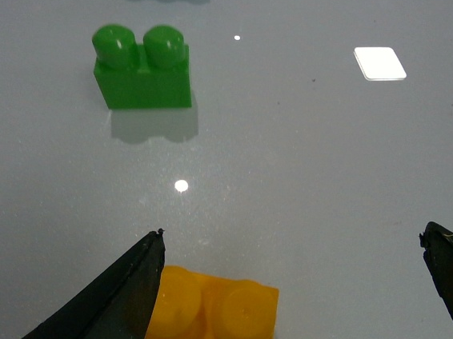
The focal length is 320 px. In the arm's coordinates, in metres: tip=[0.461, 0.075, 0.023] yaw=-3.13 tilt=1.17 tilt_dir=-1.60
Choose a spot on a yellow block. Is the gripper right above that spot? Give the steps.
Yellow block: pixel (212, 314)
Going straight down, the gripper lands at: (246, 302)
Error right in the picture ≈ -0.020 m
Error up in the picture ≈ -0.018 m
Picture right, in the arm's axes = (cos(yaw), sin(yaw)) = (cos(-3.13), sin(-3.13)) = (-1.000, -0.012)
Picture up, in the arm's axes = (-sin(yaw), cos(yaw)) = (0.012, -1.000)
Move = error right × picture right + error up × picture up = -0.020 × (-1.000, -0.012) + (-0.018) × (0.012, -1.000) = (0.020, 0.018) m
Goal = tip + move = (0.461, 0.075) + (0.020, 0.018) = (0.481, 0.093) m
Distance to move = √(0.020² + 0.018²) = 0.027 m
Lined up (within 0.02 m)? 0.027 ≥ 0.02, so no
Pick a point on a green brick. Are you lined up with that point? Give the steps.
Green brick: pixel (142, 69)
Going straight down, the gripper lands at: (246, 302)
Error right in the picture ≈ -0.081 m
Error up in the picture ≈ 0.135 m
Picture right, in the arm's axes = (cos(yaw), sin(yaw)) = (cos(-3.13), sin(-3.13)) = (-1.000, -0.012)
Picture up, in the arm's axes = (-sin(yaw), cos(yaw)) = (0.012, -1.000)
Move = error right × picture right + error up × picture up = -0.081 × (-1.000, -0.012) + 0.135 × (0.012, -1.000) = (0.083, -0.134) m
Goal = tip + move = (0.461, 0.075) + (0.083, -0.134) = (0.544, -0.059) m
Distance to move = √(0.083² + (-0.134)²) = 0.158 m
Lined up (within 0.02 m)? 0.158 ≥ 0.02, so no
